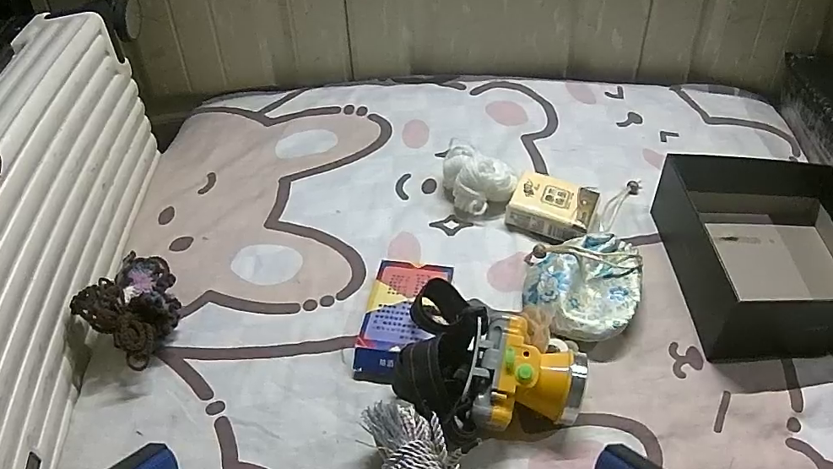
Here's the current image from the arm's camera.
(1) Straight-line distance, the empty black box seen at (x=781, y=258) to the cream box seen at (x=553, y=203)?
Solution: 8.7 inches
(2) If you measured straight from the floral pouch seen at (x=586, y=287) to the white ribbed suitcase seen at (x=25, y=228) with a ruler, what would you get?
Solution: 16.7 inches
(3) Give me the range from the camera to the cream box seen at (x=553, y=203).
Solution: 20.9 inches
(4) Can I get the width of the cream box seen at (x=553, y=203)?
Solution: 2.8 inches
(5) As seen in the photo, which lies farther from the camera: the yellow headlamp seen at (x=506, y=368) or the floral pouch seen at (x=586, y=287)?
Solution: the floral pouch
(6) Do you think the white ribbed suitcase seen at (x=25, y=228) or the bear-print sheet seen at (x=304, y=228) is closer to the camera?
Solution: the white ribbed suitcase
